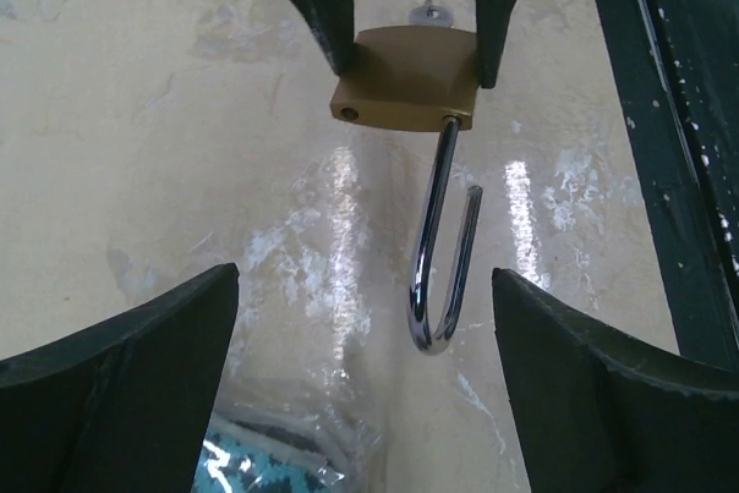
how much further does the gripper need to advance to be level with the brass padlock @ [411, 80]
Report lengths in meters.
0.080
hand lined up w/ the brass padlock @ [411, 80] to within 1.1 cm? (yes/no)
No.
